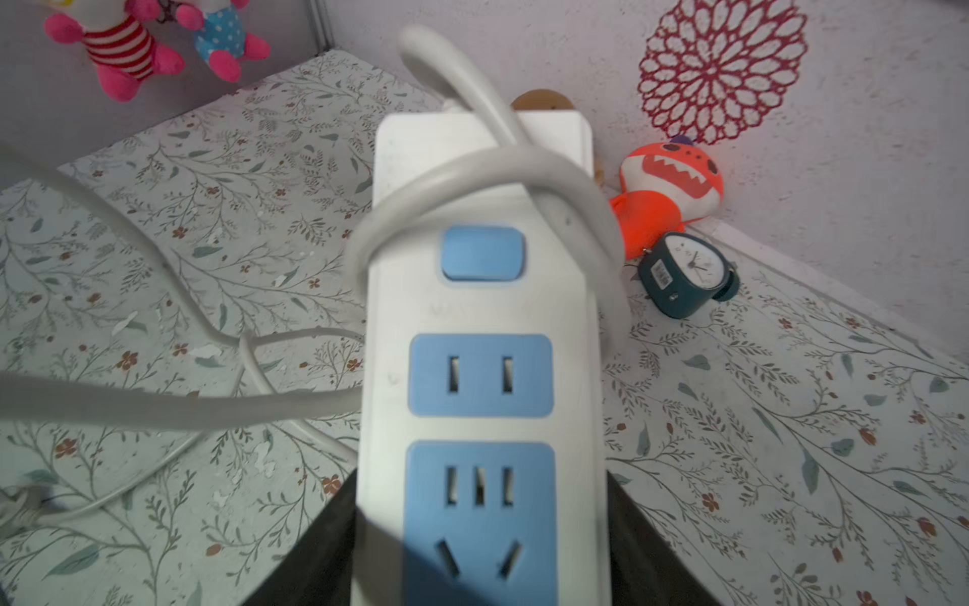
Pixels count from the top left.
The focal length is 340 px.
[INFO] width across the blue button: 1.2 centimeters
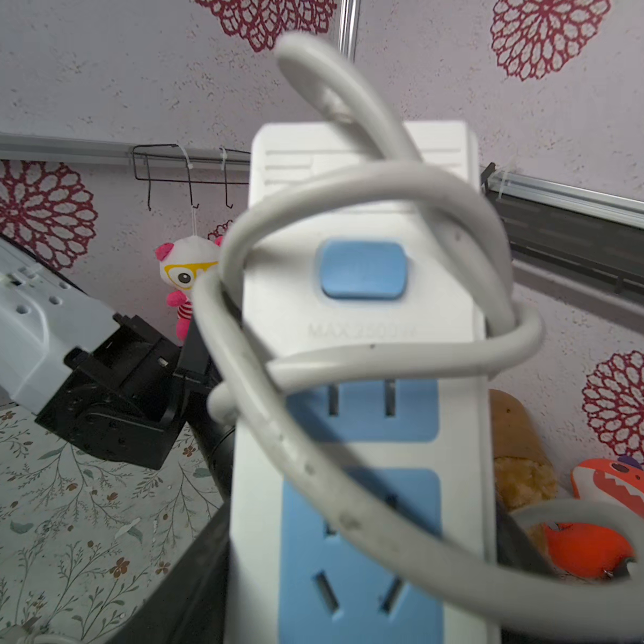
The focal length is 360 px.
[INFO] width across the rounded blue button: 1.3 centimeters
